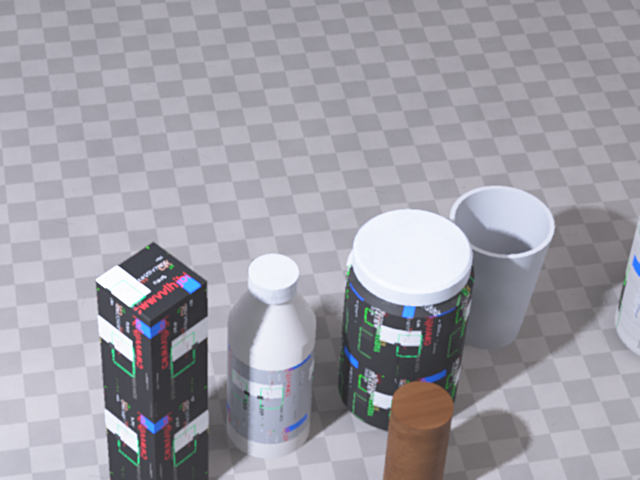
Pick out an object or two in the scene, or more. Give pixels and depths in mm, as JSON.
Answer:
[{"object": "cylinder", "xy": [418, 432], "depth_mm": 1009}, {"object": "jar", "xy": [403, 310], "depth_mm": 1022}]

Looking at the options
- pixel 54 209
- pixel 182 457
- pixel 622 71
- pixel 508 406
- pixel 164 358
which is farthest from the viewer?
pixel 622 71

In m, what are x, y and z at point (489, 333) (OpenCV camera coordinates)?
(0.117, 0.065, 1.149)

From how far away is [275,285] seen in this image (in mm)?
996

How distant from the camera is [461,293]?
1.034m

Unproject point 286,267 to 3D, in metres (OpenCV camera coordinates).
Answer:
(-0.020, 0.017, 1.007)

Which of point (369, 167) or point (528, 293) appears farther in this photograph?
point (369, 167)

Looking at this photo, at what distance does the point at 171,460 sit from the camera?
1013 mm

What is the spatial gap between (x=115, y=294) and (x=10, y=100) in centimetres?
45.3

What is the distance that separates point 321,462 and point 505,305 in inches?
6.50

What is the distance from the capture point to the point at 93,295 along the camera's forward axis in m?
1.184

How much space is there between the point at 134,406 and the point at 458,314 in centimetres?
21.1

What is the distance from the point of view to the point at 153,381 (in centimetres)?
94.8

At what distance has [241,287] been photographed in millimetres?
1196

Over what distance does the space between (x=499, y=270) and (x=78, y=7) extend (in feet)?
1.683

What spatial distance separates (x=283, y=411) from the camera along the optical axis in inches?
41.54

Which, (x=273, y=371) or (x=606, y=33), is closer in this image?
(x=273, y=371)

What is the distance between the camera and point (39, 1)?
1430 millimetres
